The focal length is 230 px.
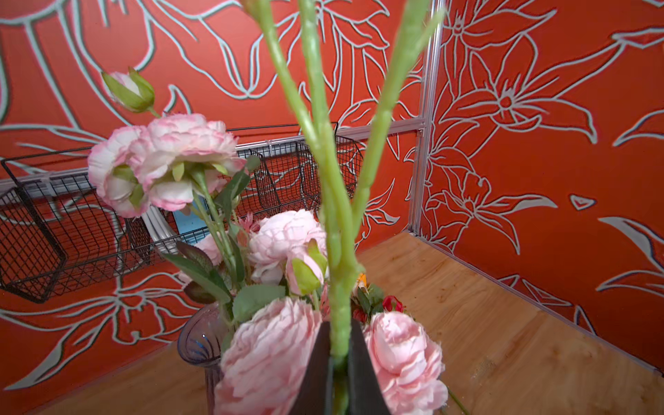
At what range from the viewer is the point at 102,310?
47.2cm

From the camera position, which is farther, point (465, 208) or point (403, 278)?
point (465, 208)

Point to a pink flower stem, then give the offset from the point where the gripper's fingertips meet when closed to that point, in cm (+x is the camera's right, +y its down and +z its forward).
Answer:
[332,215], offset (-0.1, -4.6, -2.4)

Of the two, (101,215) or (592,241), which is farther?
(592,241)

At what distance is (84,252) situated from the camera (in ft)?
1.396

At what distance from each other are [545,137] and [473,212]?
0.898 feet

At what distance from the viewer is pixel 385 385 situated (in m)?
0.158

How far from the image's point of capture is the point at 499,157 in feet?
2.163

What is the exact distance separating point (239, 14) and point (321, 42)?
18.2 centimetres

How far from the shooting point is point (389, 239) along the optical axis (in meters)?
0.889

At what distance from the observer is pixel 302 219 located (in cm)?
18.4

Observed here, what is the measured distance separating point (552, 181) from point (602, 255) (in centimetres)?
18.2

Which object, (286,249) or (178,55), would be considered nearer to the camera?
(286,249)

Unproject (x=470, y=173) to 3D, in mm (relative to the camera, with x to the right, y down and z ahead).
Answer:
(422, -78, 740)

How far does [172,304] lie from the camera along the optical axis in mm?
543

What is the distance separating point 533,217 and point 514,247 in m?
0.105

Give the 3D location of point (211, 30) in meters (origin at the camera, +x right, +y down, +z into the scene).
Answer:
(-0.233, -0.291, 0.429)

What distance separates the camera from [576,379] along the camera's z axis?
0.446 metres
